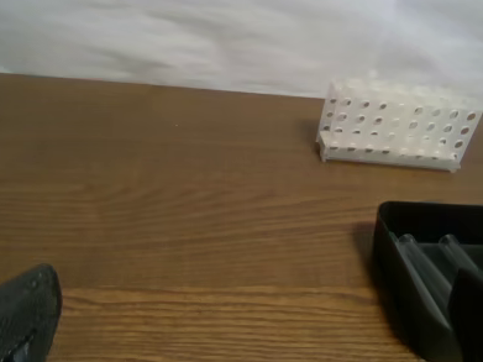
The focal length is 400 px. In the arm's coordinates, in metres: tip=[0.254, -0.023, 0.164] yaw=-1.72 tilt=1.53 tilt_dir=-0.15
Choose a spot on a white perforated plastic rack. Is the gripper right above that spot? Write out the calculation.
White perforated plastic rack: at (393, 124)
Spot straight below the gripper: below the picture
Offset right in the picture ~ 0.173 m
Offset up in the picture ~ 0.371 m
Picture right, in the arm's axes = (cos(yaw), sin(yaw)) = (cos(-1.72), sin(-1.72)) = (-0.149, -0.989)
Picture up, in the arm's axes = (-sin(yaw), cos(yaw)) = (0.989, -0.149)
Move = offset right * picture right + offset up * picture up = 0.173 * (-0.149, -0.989) + 0.371 * (0.989, -0.149) = (0.341, -0.226) m
Goal = tip + move = (0.254, -0.023) + (0.341, -0.226) = (0.595, -0.249) m
Distance to move = sqrt(0.341**2 + (-0.226)**2) = 0.409 m
Lined up (within 0.02 m)? 0.409 >= 0.02, so no
